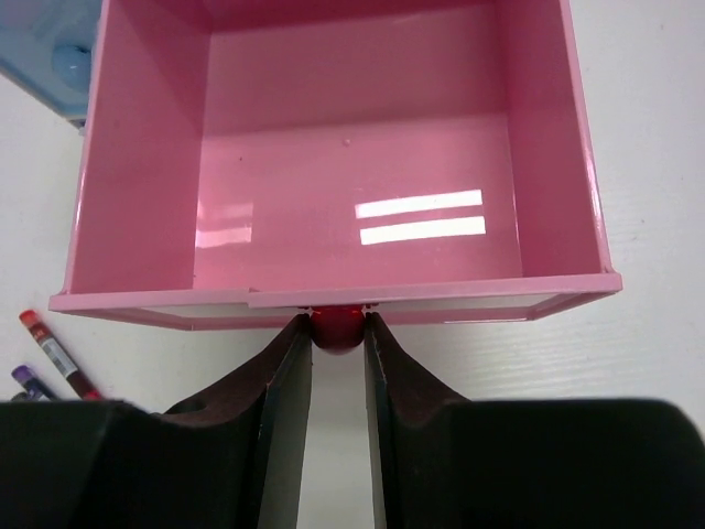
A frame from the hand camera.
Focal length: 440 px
depth of the point at (63, 335)
Report lengths in metres.

0.282

Give the depth of the point at (427, 510) relative to the camera. Report lengths in metres.

0.052

Along the viewing direction, how far away is the point at (100, 389)? Report lengths in metres.

0.270

If you stretched a string from the point at (427, 510) straight to the point at (365, 464), how long would it be? Report lengths in metres.

0.205

does the point at (365, 464) sit further than 0.4 meters away from the lens

No

From where this photo was taken, how far away is the point at (353, 49)? Report lengths in metres.

0.198

The point at (32, 176): less than 0.47 meters from camera?

Yes

